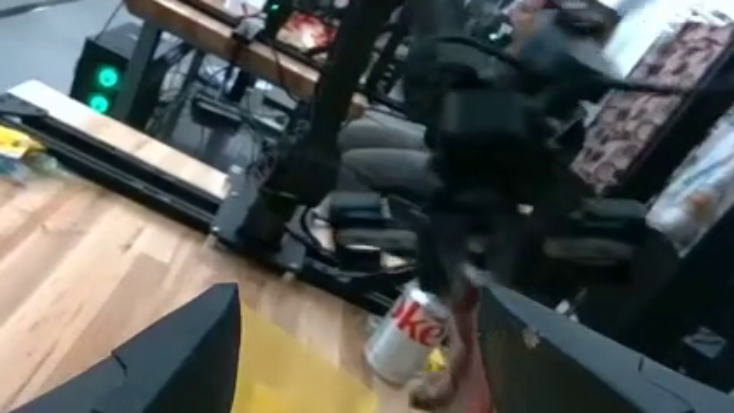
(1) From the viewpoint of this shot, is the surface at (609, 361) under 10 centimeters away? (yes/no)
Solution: yes
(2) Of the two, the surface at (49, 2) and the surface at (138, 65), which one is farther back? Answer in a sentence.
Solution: My answer is the surface at (49, 2).
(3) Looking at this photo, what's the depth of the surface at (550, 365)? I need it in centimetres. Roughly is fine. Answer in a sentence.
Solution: The depth is 8 centimeters.
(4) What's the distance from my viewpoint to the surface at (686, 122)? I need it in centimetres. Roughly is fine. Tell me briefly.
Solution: About 64 centimeters.
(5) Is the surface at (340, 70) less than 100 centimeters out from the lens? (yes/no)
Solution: yes
